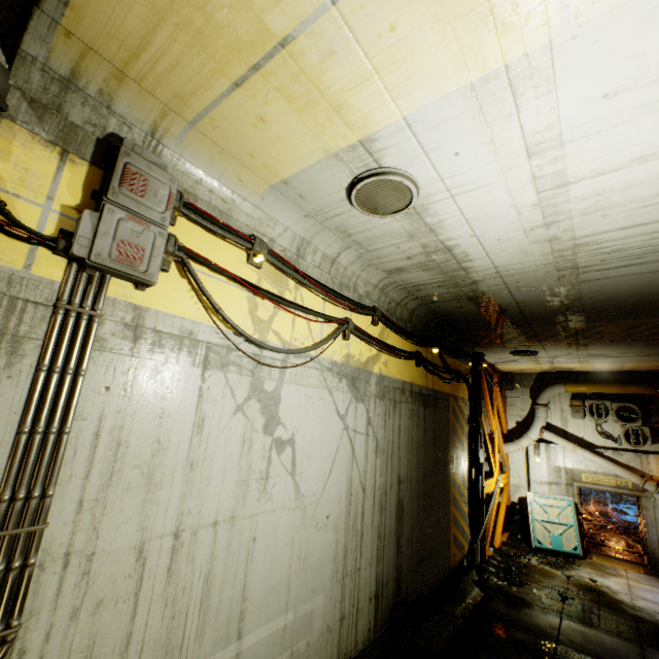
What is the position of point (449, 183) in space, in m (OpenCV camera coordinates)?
(1.35, -1.64, 3.72)

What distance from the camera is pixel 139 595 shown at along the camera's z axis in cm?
289

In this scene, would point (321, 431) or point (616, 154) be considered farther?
point (321, 431)

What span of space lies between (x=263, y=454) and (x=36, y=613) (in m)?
2.19

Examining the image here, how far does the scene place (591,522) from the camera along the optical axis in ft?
55.2

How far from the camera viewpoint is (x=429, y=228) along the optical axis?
4.61 metres

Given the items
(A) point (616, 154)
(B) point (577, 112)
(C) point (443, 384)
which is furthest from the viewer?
(C) point (443, 384)

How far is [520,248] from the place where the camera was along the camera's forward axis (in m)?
4.93

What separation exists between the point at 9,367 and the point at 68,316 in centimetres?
50

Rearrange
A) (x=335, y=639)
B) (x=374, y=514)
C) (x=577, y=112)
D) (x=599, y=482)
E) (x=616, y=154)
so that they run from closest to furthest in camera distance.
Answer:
(x=577, y=112), (x=616, y=154), (x=335, y=639), (x=374, y=514), (x=599, y=482)

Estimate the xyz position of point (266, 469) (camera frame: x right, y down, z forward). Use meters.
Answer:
(-0.79, 1.74, 4.10)

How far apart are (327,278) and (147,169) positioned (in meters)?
2.97

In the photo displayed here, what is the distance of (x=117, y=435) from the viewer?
9.39 ft

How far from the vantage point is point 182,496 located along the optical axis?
3.26m

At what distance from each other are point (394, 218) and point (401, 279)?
207 centimetres

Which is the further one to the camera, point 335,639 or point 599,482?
point 599,482

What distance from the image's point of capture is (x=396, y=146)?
3.27m

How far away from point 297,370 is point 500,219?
3.38 meters

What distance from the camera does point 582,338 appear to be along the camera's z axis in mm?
9242

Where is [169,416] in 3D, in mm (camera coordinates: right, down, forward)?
(-1566, 851, 3223)

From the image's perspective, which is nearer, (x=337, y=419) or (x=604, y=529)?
(x=337, y=419)

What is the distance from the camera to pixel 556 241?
15.3ft

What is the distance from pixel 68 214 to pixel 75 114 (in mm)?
884
